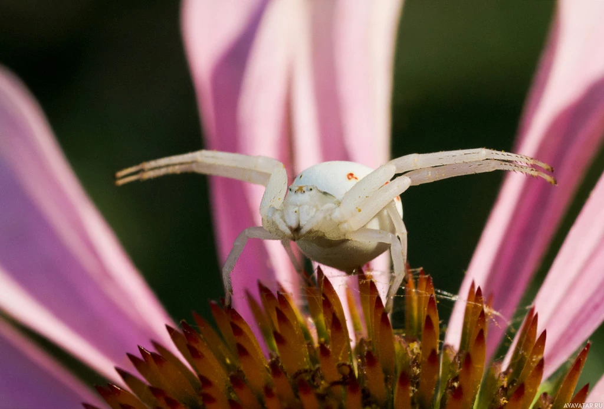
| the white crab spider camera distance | 5.7cm |
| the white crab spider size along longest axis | 2.5cm |
